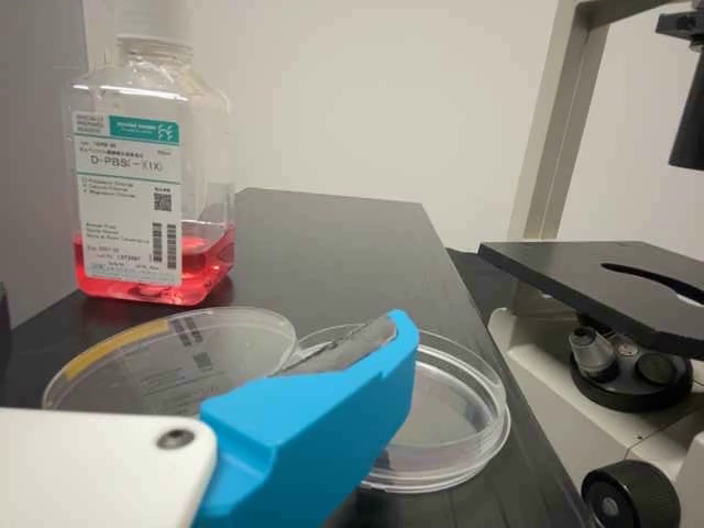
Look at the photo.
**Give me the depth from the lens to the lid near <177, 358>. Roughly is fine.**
0.21 meters

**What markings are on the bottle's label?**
It's a white label with a green block, printed text, a square 2D code and barcodes.

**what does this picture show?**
A lab bench with a blue-tipped gripper at a clear petri dish, a bottle of red liquid and a microscope.

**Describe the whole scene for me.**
A white and blue gripper reaches over a dark benchtop toward a clear round dish, with its lid leaning next to it. Behind them is a clear bottle labeled D-PBS(-) with some red liquid in the bottom. A microscope with a black stage stands on the right, against a plain pale wall.

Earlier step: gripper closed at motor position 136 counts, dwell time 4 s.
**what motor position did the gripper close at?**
It closed at 136 counts.

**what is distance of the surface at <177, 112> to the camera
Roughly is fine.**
0.25 meters

